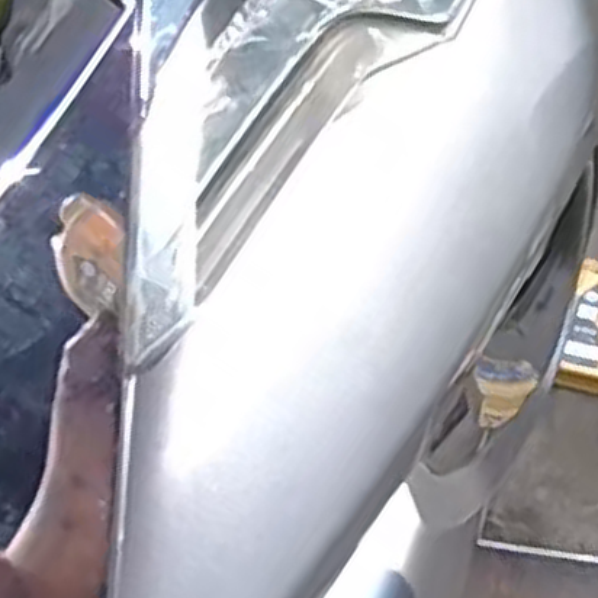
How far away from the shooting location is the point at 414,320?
531 mm

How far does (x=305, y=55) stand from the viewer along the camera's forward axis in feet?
1.693

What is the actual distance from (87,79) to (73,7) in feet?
0.153

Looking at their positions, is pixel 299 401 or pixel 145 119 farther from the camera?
pixel 299 401

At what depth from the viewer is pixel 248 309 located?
480mm

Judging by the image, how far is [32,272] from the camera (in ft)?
1.312

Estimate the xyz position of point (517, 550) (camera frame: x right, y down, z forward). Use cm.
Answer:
(30.1, 34.3, 146.6)

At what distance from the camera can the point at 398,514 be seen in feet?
2.115

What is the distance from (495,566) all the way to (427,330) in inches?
39.48

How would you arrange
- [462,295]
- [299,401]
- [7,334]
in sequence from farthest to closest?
[462,295], [299,401], [7,334]

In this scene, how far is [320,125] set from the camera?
1.674 ft

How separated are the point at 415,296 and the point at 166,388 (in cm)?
14.2

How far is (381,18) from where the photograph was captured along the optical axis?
1.789 feet

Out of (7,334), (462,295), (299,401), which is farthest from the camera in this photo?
(462,295)

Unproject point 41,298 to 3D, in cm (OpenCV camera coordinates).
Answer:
(-9.3, -0.1, 40.3)

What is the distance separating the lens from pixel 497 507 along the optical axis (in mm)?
1562

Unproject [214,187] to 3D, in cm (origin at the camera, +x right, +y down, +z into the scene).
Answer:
(-3.8, -5.1, 48.4)

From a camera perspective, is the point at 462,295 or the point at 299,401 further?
the point at 462,295

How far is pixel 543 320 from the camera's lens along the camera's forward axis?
89.3 centimetres

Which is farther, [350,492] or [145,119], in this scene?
[350,492]

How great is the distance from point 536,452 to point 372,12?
113.6cm

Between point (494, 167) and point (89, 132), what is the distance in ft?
0.794
